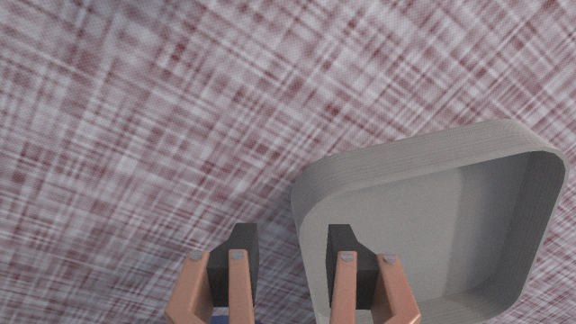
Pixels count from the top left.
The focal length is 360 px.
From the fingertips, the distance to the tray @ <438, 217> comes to 11 cm.
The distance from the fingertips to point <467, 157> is 9 cm.
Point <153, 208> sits 8 cm from the gripper's fingertips.
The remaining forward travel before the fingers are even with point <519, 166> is 6 cm.
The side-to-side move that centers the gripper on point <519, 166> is 13 cm to the right.
